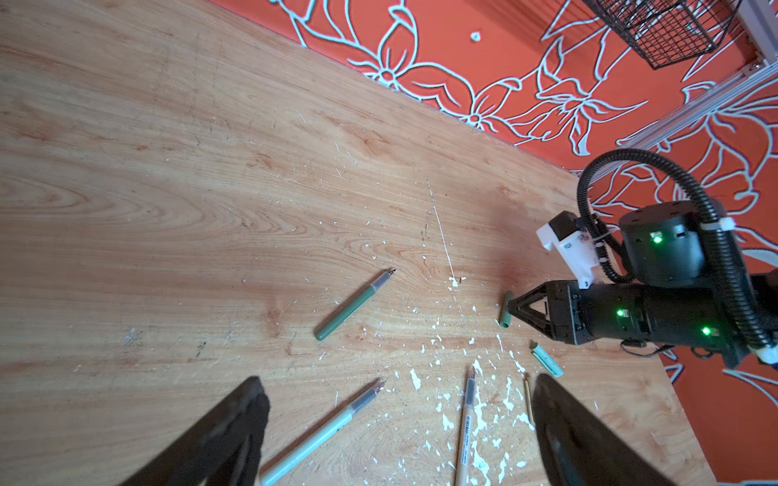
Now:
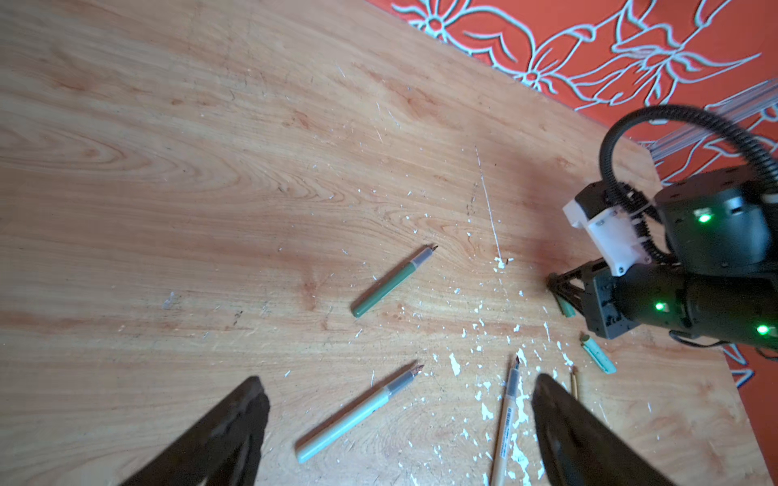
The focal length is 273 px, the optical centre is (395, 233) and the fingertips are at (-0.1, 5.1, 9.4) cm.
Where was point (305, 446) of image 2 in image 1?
[270, 471]
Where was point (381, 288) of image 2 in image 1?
[343, 312]
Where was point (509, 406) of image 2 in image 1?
[468, 414]
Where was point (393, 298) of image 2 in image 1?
[355, 320]
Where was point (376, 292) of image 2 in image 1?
[338, 315]
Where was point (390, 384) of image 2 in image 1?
[353, 403]
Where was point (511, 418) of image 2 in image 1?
[470, 426]
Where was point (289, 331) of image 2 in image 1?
[253, 358]
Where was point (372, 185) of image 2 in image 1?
[332, 217]
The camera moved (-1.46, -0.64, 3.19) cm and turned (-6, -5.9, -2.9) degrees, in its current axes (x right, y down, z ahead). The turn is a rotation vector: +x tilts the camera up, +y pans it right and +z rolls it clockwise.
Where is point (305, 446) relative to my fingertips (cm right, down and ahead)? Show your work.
Same point in image 1: (270, 471)
Lens distortion: small
Without the rotation = (270, 471) rotated by (6, 5.9, 2.9) degrees = (301, 412)
Shift in y = 412 - 446 = -34 px
Pixels from centre = 412 - 233 = 179 px
Depth = (focal length · move down - pixels from centre · move ahead) / shift = (273 · (-0.64) - 179 · 3.19) / (-34) = (-174.72 - 571.01) / (-34) = -745.73 / (-34) = 21.9 cm
Right of the camera ≈ -7.2 cm
Down from the camera ≈ 16.0 cm
Offset = (right, down, depth) - fingertips = (-7.2, 16.0, 21.9) - (-0.1, 5.1, 9.4) = (-7.1, 10.9, 12.5) cm
Between the fingers? no
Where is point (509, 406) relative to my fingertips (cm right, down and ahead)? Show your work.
Same point in image 1: (468, 414)
Lens distortion: small
Without the rotation = (468, 414) rotated by (6, 5.9, 2.9) degrees = (485, 384)
Shift in x = 485 - 509 = -24 px
Pixels from centre = 485 - 395 = 90 px
Depth = (focal length · move right - pixels from centre · move ahead) / shift = (273 · (-1.46) - 90 · 3.19) / (-24) = (-398.58 - 287.1) / (-24) = -685.68 / (-24) = 28.6 cm
Right of the camera ≈ 11.9 cm
Down from the camera ≈ 16.9 cm
Offset = (right, down, depth) - fingertips = (11.9, 16.9, 28.6) - (-0.1, 5.1, 9.4) = (12.0, 11.8, 19.2) cm
Between the fingers? no
